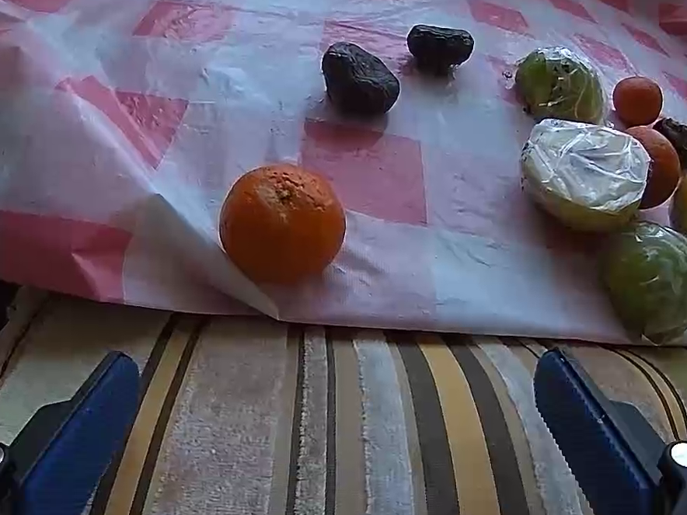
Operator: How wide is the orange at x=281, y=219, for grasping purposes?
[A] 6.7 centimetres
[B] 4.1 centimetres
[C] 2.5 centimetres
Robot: [B] 4.1 centimetres
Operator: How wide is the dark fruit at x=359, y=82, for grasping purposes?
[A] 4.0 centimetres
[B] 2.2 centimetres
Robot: [A] 4.0 centimetres
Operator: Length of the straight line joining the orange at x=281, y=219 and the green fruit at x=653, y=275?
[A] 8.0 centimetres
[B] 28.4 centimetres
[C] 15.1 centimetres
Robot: [C] 15.1 centimetres
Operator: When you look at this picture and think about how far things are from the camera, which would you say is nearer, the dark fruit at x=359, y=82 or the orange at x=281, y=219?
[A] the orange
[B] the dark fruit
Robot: [A] the orange
